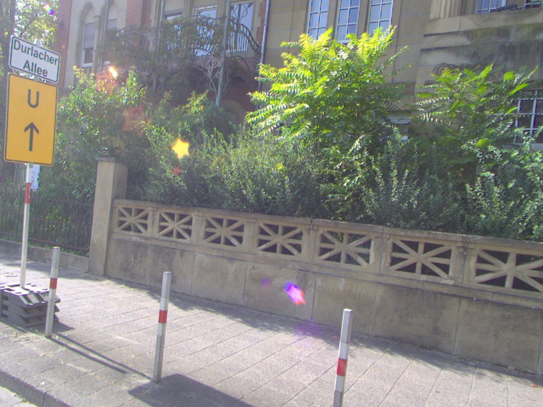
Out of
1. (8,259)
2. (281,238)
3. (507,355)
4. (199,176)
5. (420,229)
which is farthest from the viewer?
(8,259)

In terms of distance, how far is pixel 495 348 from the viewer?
519 centimetres

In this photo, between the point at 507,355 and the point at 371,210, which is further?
the point at 371,210

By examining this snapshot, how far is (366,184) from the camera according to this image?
23.1ft

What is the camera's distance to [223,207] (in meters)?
6.68

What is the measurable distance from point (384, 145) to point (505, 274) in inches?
109

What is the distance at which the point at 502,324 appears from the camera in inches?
205

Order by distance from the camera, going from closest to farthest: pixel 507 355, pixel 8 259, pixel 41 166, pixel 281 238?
pixel 41 166 → pixel 507 355 → pixel 281 238 → pixel 8 259

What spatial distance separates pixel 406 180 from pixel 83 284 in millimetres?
5073

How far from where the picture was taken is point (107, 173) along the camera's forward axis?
7597 millimetres

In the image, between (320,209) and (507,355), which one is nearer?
(507,355)

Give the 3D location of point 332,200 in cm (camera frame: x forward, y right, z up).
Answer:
(649, 86, 4)

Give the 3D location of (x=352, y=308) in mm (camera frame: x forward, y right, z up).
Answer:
(5803, 1042, -1316)

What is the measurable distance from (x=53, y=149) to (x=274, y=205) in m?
3.00

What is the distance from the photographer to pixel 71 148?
8.47 m

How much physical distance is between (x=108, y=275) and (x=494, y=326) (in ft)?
19.2

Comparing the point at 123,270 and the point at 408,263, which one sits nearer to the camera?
the point at 408,263

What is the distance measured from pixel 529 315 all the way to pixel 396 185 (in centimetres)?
202

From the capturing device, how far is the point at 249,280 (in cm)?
643

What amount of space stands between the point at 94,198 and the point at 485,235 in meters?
6.44

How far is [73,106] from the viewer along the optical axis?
8.46 meters

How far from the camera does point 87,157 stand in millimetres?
8231

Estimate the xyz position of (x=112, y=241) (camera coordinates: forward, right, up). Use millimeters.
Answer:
(7521, -2828, -651)
